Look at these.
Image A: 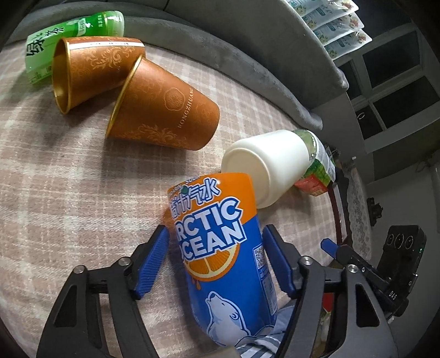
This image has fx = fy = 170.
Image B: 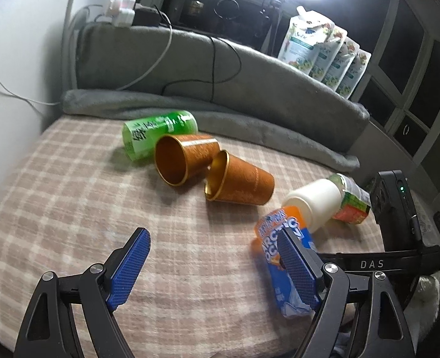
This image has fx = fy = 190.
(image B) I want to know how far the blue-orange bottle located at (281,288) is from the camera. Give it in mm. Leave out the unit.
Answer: 163
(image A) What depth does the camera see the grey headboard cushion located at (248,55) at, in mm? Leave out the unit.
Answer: 248
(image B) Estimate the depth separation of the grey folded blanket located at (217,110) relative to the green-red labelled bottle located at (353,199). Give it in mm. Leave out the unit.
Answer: 120
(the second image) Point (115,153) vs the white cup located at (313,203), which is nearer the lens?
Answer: white cup located at (313,203)
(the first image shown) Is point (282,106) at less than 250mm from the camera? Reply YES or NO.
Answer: NO
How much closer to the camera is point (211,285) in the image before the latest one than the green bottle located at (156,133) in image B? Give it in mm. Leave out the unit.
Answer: 172
